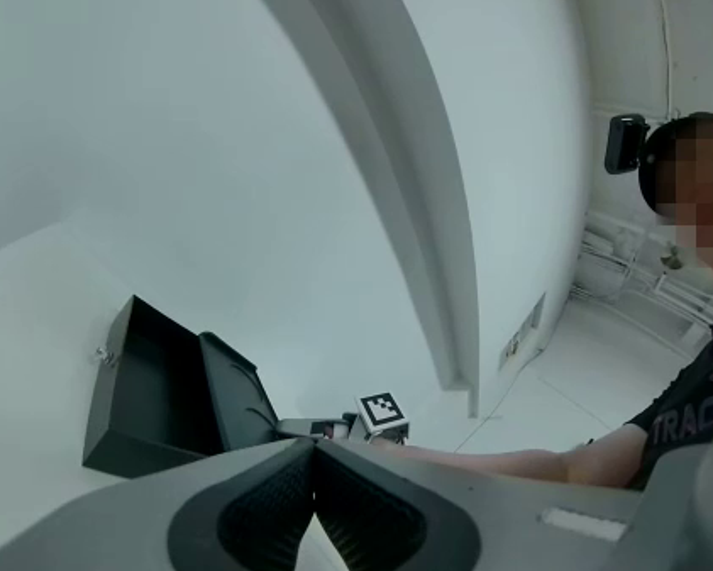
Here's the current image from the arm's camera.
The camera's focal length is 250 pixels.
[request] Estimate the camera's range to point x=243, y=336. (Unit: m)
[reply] 0.563 meters
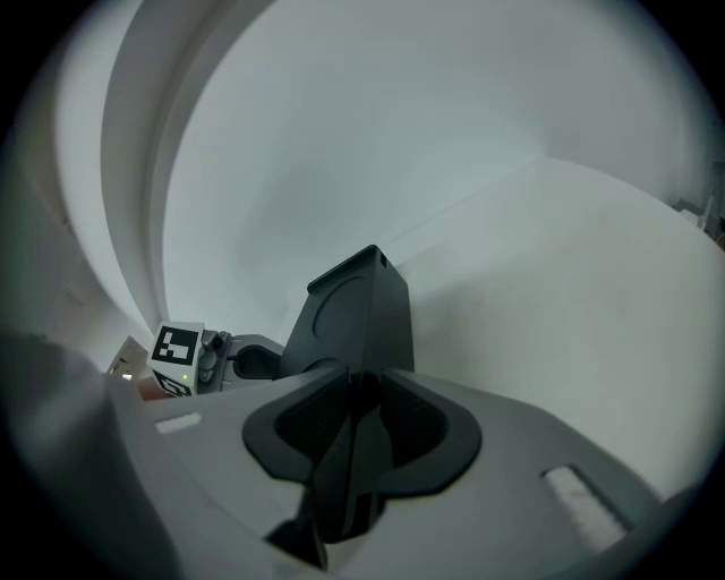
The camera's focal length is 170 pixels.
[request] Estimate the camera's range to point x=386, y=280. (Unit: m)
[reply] 0.179 meters
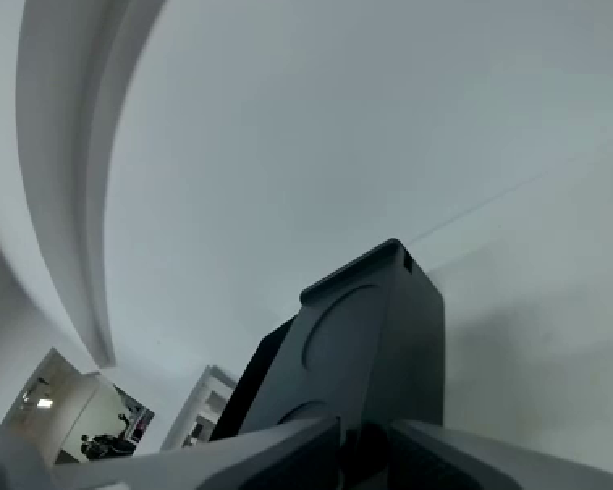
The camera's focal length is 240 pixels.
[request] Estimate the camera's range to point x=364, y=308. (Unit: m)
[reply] 0.151 meters
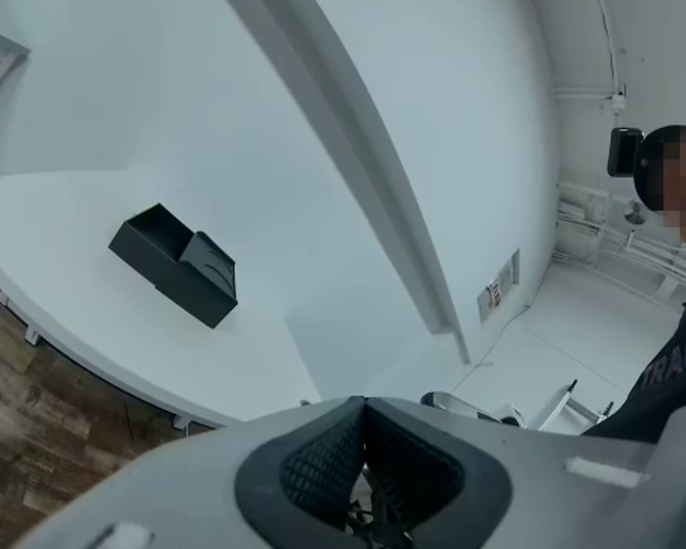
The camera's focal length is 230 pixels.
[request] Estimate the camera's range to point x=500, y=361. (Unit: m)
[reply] 1.623 meters
